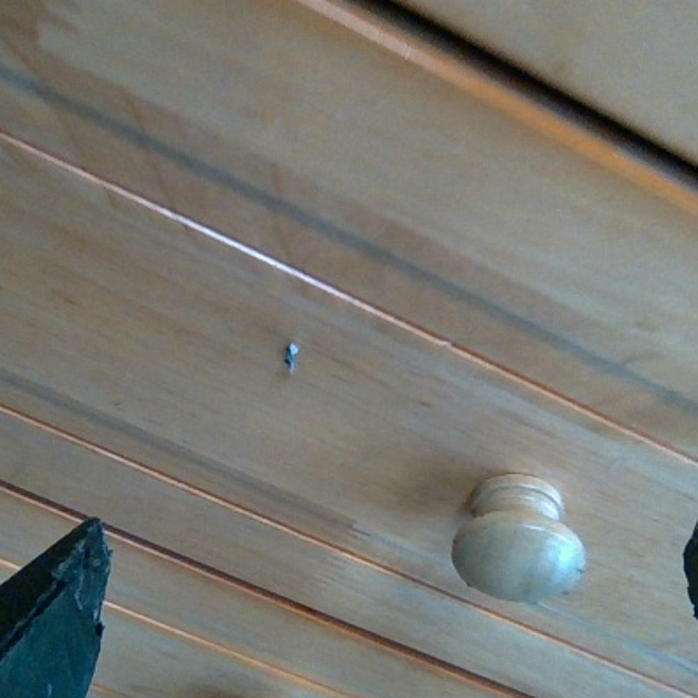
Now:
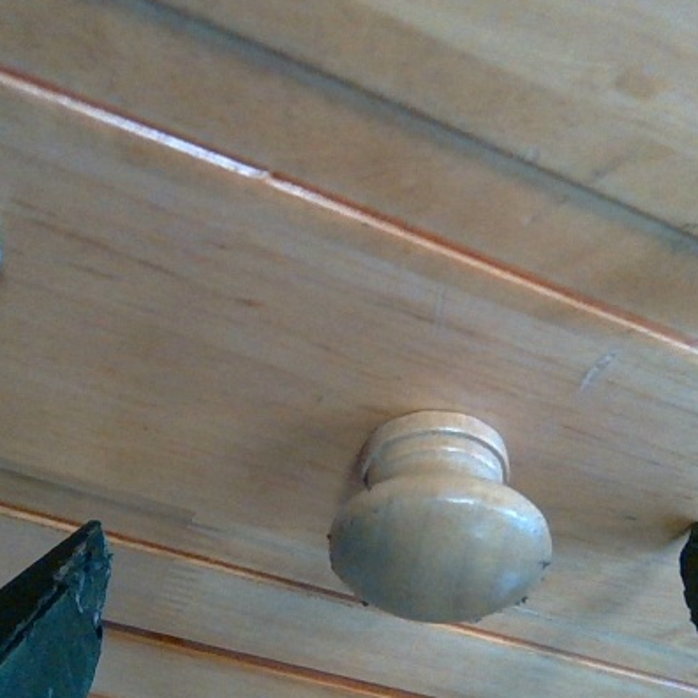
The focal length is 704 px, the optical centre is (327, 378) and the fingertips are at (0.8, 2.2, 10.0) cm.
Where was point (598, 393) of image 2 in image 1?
[621, 475]
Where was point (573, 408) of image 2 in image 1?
[605, 481]
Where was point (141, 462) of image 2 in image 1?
[333, 486]
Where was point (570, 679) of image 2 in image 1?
[593, 675]
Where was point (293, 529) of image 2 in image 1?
[417, 539]
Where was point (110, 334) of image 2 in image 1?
[339, 411]
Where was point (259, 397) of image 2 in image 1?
[418, 455]
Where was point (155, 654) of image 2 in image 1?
[295, 621]
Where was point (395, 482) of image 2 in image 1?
[497, 513]
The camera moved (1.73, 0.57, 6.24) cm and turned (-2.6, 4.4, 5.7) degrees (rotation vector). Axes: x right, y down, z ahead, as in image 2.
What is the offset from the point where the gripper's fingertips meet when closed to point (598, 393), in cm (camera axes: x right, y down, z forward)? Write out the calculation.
Same point in image 1: (621, 475)
Lens distortion: small
Corrected for the turn = (621, 475) rotated by (2.6, -4.4, -5.7) degrees = (565, 414)
Shift in x = 565 - 598 = -33 px
Pixels from centre = 565 - 327 = 238 px
Depth = (focal length * move right - pixels from centre * move ahead) / shift = (704 * 1.73 - 238 * 6.24) / (-33) = (1217.92 - 1485.12) / (-33) = -267.2 / (-33) = 8.1 cm
Right of the camera = (x - centre x) * depth / focal length = (598 - 327) * 8.1 / 704 = 3.1 cm
Down from the camera = (y - centre y) * depth / focal length = (393 - 378) * 8.1 / 704 = 0.2 cm
Offset = (right, down, depth) - fingertips = (3.1, 0.2, 8.1) - (0.8, 2.2, 10.0) = (2.3, -2.0, -1.9) cm
Would the fingertips close on that exact spot? no
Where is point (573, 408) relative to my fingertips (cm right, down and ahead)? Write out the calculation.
Same point in image 1: (605, 481)
Lens distortion: small, but the parallax is too slight for a reliable depth
Estimated depth ~ 8.7 cm
Right of the camera = (x - centre x) * depth / focal length = (573 - 327) * 8.7 / 704 = 3.0 cm
Down from the camera = (y - centre y) * depth / focal length = (408 - 378) * 8.7 / 704 = 0.4 cm
Offset = (right, down, depth) - fingertips = (3.0, 0.4, 8.7) - (0.8, 2.2, 10.0) = (2.2, -1.8, -1.3) cm
Would the fingertips close on that exact spot? no
